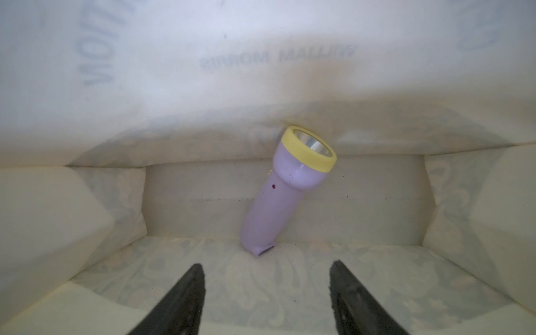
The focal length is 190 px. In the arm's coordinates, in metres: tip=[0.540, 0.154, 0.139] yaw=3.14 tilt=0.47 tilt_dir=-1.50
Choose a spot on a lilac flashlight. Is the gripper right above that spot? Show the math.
Lilac flashlight: at (278, 197)
Going straight down, the gripper lands at: (271, 227)
Gap right in the picture: about 0.006 m
Gap up in the picture: about 0.026 m
Picture right, in the arm's axes = (cos(yaw), sin(yaw)) = (cos(3.14), sin(3.14)) = (-1.000, 0.002)
Picture up, in the arm's axes = (-sin(yaw), cos(yaw)) = (-0.002, -1.000)
Move = gap right * picture right + gap up * picture up = 0.006 * (-1.000, 0.002) + 0.026 * (-0.002, -1.000) = (-0.006, -0.026) m
New position = tip + move = (0.540, 0.154) + (-0.006, -0.026) = (0.534, 0.128) m
Length of the move = sqrt((-0.006)^2 + (-0.026)^2) = 0.027 m
Lined up (within 0.02 m)? 0.027 >= 0.02, so no
